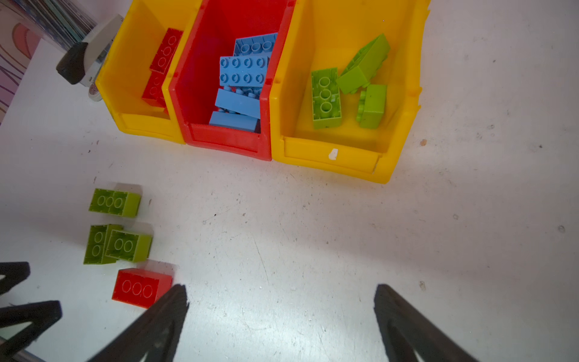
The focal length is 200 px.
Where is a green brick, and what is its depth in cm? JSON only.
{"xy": [360, 69], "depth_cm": 20.3}
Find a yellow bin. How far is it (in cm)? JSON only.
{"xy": [332, 26], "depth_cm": 24.4}
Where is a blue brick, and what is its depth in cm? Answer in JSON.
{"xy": [236, 102], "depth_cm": 23.5}
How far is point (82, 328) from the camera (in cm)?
27.1
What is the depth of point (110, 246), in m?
0.266
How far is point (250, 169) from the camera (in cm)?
26.5
